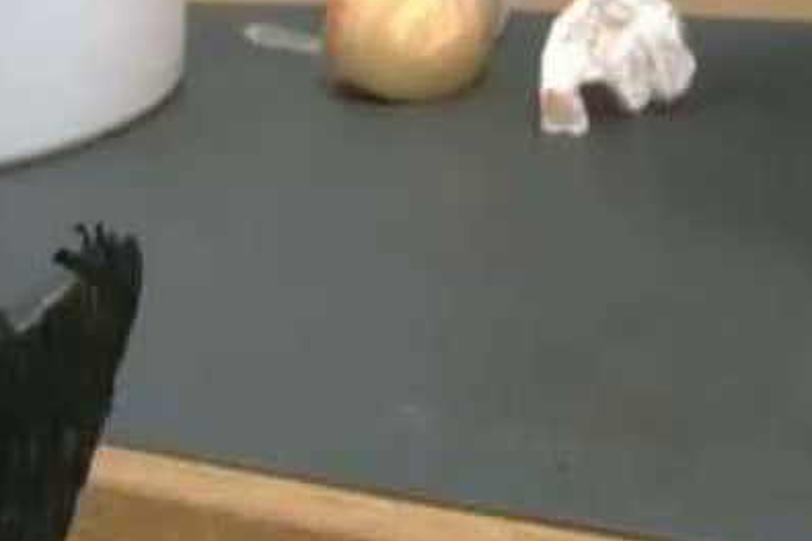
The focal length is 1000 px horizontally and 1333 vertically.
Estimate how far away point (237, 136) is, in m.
0.452
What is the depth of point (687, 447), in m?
0.274
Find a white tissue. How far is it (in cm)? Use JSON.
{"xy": [621, 40], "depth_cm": 46.1}
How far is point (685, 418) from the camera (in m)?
0.284
